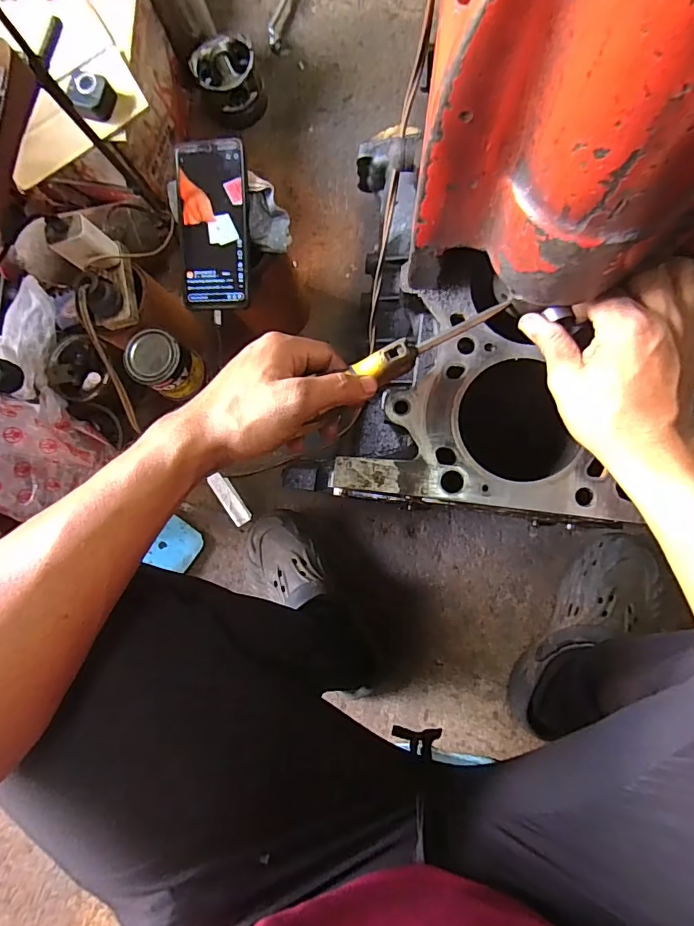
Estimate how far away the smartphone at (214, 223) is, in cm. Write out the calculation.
Edge pixels: (207, 140), (213, 310)
True size parallel to the image plane ~ 18.3 cm
Size in the image = sqrt((213 - 207)**2 + (310 - 140)**2) = 170 px
Focal length ~ 480 px
Depth = focal length * true size / size in the image = 480 * 18.3 / 170 = 51.7 cm
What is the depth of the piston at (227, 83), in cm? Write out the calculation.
Edge pixels: (212, 38), (251, 126)
True size parallel to the image plane ~ 14.7 cm
Size in the image = sqrt((251 - 212)**2 + (126 - 38)**2) = 96 px
Depth = focal length * true size / size in the image = 480 * 14.7 / 96 = 73.5 cm
